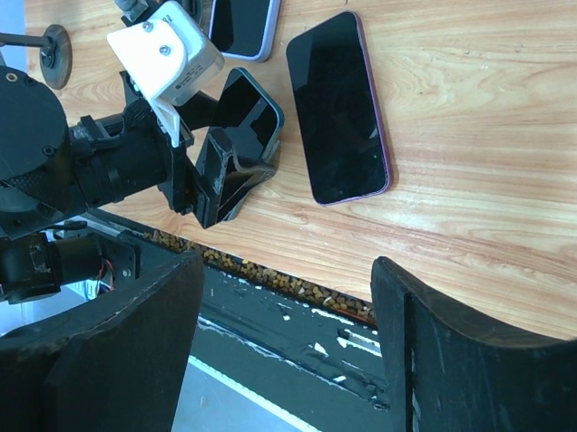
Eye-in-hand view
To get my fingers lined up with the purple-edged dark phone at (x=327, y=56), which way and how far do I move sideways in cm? 2.7 cm right
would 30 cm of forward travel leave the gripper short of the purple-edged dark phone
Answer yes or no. no
